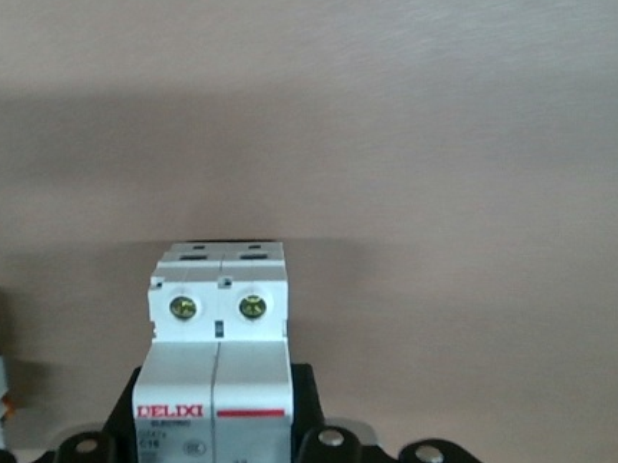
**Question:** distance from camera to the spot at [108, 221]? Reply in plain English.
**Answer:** The camera's distance to the spot at [108, 221] comes out to 182 mm.

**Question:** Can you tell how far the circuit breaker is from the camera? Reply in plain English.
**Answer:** As far as I can tell, the circuit breaker is 137 mm from the camera.

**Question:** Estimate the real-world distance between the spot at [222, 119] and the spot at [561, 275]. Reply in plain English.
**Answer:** Between the spot at [222, 119] and the spot at [561, 275], the distance is 127 mm.

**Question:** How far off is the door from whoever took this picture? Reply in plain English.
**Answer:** I don't see any door in this image.

